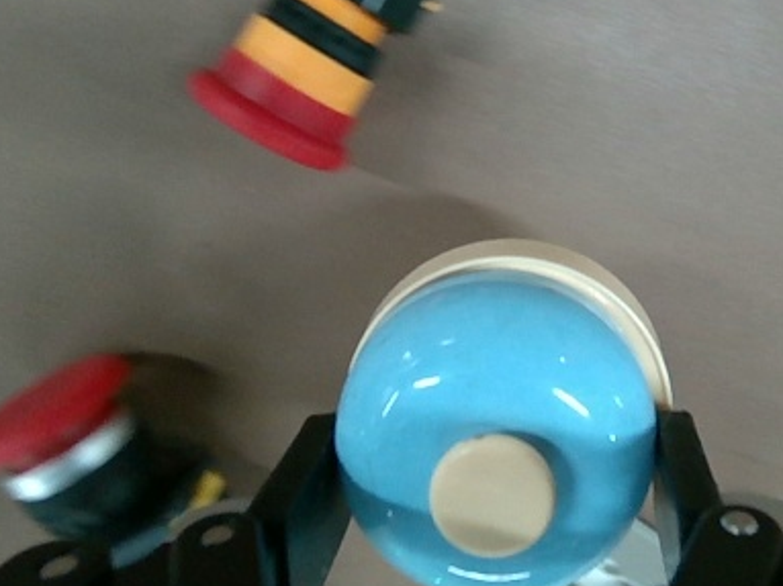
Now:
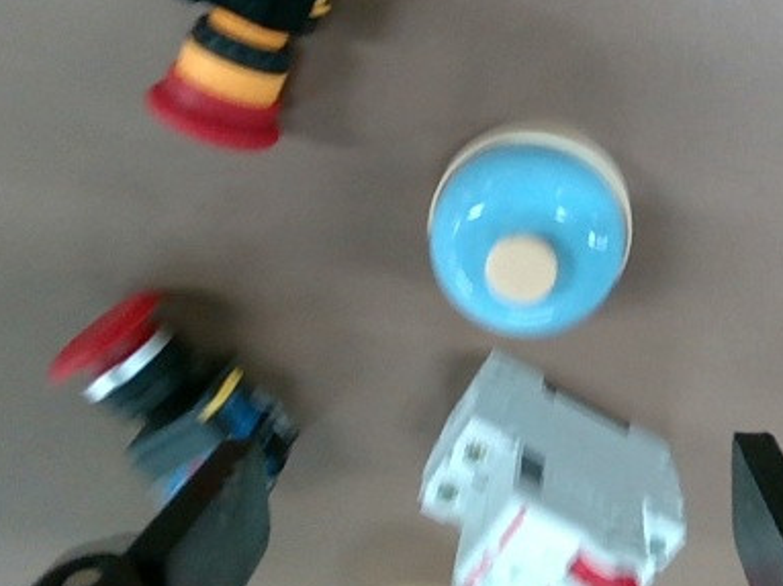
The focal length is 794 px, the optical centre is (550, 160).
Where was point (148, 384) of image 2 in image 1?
[100, 492]
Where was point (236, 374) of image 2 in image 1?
[212, 476]
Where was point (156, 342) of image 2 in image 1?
[115, 434]
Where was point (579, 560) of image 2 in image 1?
out of view
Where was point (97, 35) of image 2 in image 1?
[106, 6]
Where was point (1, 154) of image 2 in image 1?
out of view
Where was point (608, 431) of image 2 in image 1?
hidden
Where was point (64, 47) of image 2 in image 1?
[55, 17]
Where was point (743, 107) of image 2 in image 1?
out of view
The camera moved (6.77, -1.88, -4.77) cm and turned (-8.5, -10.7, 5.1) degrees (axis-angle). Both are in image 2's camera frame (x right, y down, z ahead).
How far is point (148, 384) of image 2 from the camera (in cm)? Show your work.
In image 1: (100, 492)
Lens distortion: small
Corrected for the turn = (100, 492) rotated by (8.5, 10.7, -5.1) degrees = (317, 369)
Parallax in x = 317 - 148 = 169 px
Pixels from centre = 317 - 550 = -233 px
Depth = (focal length * move right - pixels from centre * move ahead) / parallax = (794 * 6.77 - (-233) * (-4.77)) / 169 = (5375.38 - 1111.41) / 169 = 4263.97 / 169 = 25.2 cm
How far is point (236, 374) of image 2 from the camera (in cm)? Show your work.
In image 1: (212, 476)
Lens distortion: small
Corrected for the turn = (212, 476) rotated by (8.5, 10.7, -5.1) degrees = (408, 352)
Parallax in x = 408 - 236 = 172 px
Pixels from centre = 408 - 550 = -142 px
Depth = (focal length * move right - pixels from centre * move ahead) / parallax = (794 * 6.77 - (-142) * (-4.77)) / 172 = (5375.38 - 677.34) / 172 = 4698.04 / 172 = 27.3 cm
